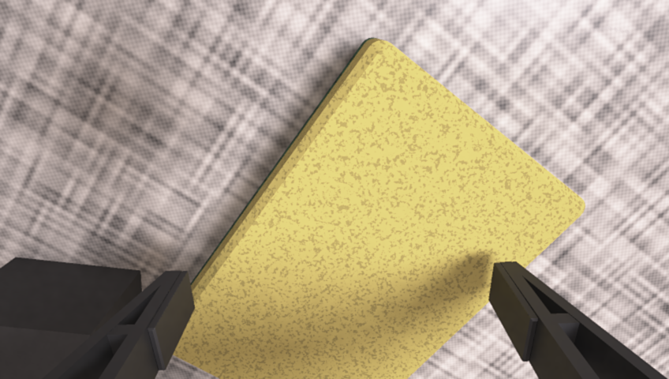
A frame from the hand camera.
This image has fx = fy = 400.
If I'm looking through this camera, how far away is the spot at pixel column 141, row 99? (in inches) Answer: 4.3 inches
Give an estimate of the distance between the sponge located at column 371, row 234 and the spot at pixel column 33, row 158. (in inches) Answer: 3.9 inches
Camera-to-sponge located at column 371, row 234 range? (in inches) Answer: 3.8 inches
How much distance separates the camera from the spot at pixel column 127, row 133? (in inches) Answer: 4.4 inches
which is deeper the spot at pixel column 461, row 116 or the spot at pixel column 230, row 334 Answer: the spot at pixel column 230, row 334
Estimate the distance from the camera to the spot at pixel column 185, row 112. (in inches) Answer: 4.4 inches
Please compute the straight-line distance between the spot at pixel column 461, row 116 and the spot at pixel column 230, row 334. (in inches) Answer: 3.2 inches
